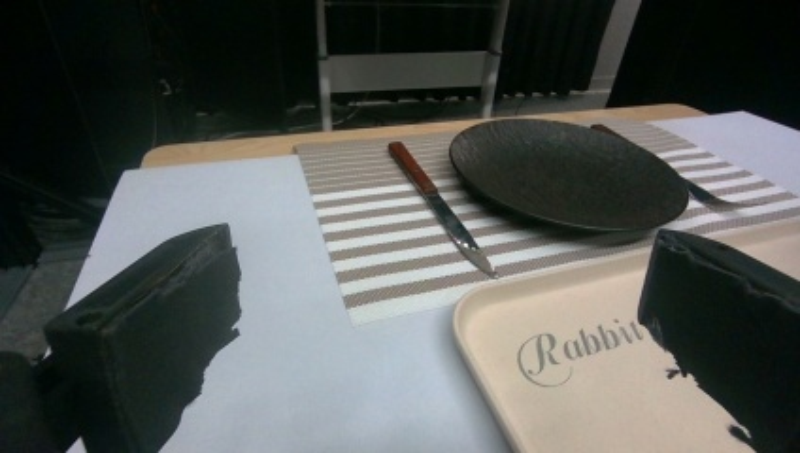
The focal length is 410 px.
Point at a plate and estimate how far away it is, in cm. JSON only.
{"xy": [559, 172], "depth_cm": 39.2}
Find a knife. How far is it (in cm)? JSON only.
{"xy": [459, 234], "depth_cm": 31.4}
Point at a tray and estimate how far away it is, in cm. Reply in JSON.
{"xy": [568, 363], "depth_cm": 22.3}
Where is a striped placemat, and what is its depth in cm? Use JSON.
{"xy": [404, 270], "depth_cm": 28.1}
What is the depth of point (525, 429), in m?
0.19
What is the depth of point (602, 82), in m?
2.67
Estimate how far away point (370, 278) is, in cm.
27.4
